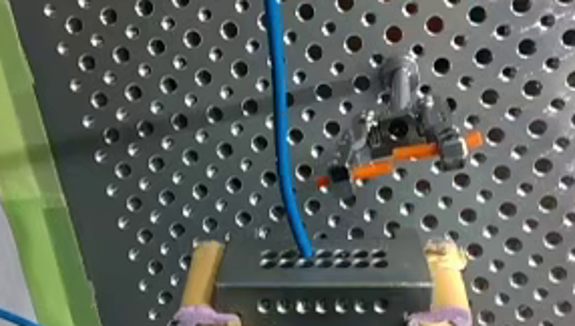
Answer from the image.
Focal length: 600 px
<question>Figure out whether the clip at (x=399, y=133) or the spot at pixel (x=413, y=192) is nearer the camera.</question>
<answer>clip at (x=399, y=133)</answer>
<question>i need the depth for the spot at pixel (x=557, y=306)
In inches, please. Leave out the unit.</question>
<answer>12.8</answer>
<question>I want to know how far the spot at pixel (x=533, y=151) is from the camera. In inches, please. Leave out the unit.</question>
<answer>11.8</answer>
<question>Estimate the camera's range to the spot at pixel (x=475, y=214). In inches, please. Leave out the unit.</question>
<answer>12.4</answer>
